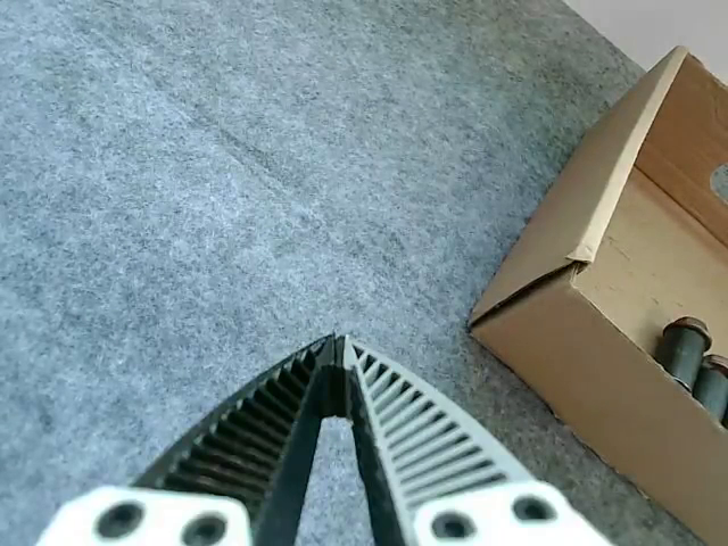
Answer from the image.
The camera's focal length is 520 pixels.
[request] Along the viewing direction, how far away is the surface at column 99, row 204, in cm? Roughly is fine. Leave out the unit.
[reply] 17
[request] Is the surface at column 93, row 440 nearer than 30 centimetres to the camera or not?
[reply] yes
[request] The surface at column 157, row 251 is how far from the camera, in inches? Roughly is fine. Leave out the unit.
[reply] 7
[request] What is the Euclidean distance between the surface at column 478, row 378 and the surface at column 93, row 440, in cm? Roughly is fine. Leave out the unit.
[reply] 13
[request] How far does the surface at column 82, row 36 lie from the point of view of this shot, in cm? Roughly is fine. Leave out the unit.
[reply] 19
